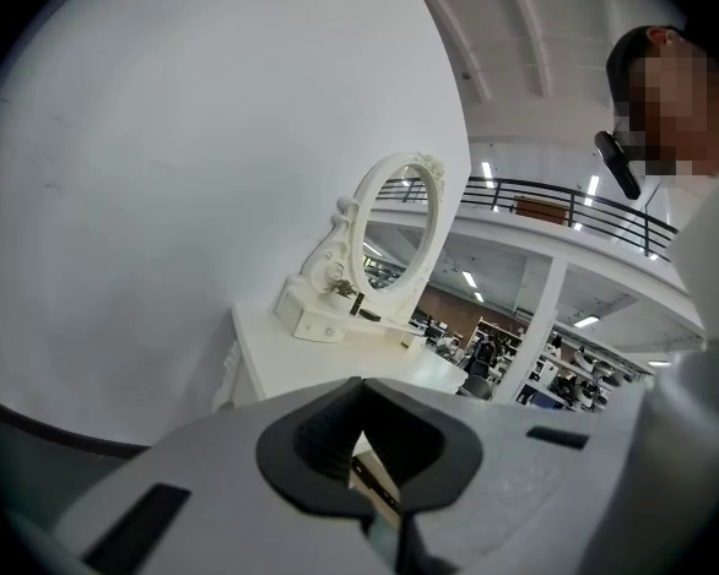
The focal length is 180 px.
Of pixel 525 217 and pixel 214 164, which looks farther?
pixel 525 217

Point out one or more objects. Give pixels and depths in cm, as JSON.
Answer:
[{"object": "worktop", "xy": [328, 363], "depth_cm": 40.5}]

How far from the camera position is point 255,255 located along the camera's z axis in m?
0.451

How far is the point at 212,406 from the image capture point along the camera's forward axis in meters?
0.423

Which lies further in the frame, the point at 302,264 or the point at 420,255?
the point at 420,255

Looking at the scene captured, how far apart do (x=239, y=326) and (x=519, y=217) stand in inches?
141.28

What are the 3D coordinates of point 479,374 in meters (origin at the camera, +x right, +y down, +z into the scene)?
(2.083, 1.523, 2.705)

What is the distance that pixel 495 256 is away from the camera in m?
3.353

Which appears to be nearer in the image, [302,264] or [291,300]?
[291,300]

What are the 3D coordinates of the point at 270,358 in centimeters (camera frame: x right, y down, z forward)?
(-16.9, 13.5, 31.8)

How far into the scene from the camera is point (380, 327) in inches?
34.29

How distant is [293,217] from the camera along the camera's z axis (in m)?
0.484

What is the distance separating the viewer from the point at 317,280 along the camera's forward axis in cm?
55.8

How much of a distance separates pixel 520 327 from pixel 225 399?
774.2 centimetres

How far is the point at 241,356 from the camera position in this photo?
383mm

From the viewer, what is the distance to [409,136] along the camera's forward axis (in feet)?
2.087

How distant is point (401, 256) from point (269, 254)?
716 mm

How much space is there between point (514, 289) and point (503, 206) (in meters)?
2.591
